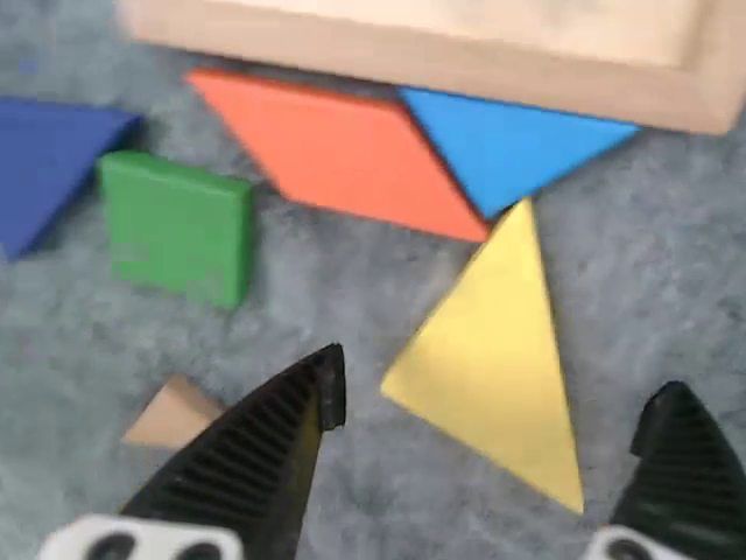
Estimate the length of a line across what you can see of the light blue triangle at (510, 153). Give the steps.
True span ~ 2.2 cm
Edges: (502, 207), (519, 105)
Span in the image = sqrt((519 - 502)**2 + (207 - 105)**2) = 103 px
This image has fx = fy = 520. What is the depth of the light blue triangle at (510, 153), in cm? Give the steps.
Depth = focal length * true span / span in the image = 520 * 2.2 / 103 = 11.1 cm
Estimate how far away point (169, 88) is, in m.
0.128
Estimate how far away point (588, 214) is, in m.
0.124
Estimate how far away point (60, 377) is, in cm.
18.1
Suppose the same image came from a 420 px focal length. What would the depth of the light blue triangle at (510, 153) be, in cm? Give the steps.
Depth = focal length * true span / span in the image = 420 * 2.2 / 103 = 9.0 cm
